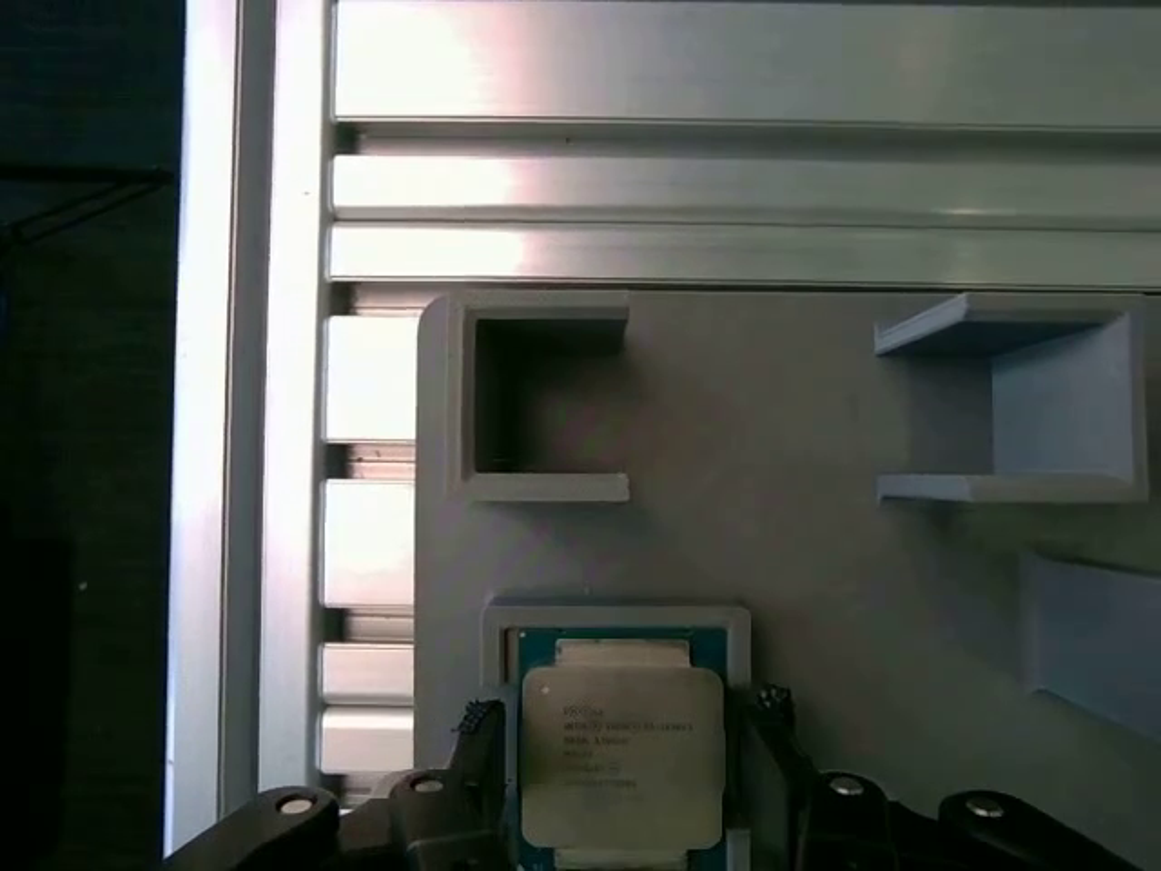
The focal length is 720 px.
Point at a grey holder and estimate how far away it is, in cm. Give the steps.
Pixel: (1025, 380)
Edges: (913, 398), (1143, 398)
Size in the image = 1143 - 913 = 230 px
True size ≈ 4.6 cm
Depth = focal length · true size / size in the image = 720 · 4.6 / 230 = 14.4 cm
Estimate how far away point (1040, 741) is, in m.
0.166
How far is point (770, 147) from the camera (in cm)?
17.8
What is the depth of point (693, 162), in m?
0.177
